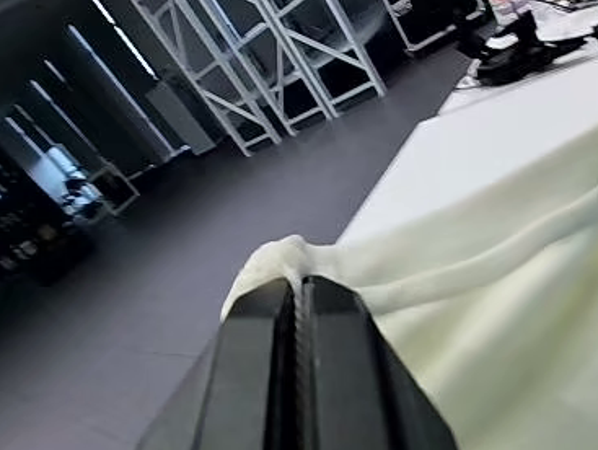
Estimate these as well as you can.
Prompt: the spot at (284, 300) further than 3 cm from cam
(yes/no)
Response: Yes

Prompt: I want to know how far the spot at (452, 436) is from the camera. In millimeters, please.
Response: It's roughly 59 mm from the lens.

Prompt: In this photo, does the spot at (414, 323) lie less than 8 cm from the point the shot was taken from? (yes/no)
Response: No

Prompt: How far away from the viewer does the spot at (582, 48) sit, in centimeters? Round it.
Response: 85 cm from the camera.

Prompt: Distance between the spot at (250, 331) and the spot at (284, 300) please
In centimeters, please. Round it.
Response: The distance is about 1 cm.

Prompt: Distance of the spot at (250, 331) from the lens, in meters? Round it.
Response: I'd say 0.07 m.

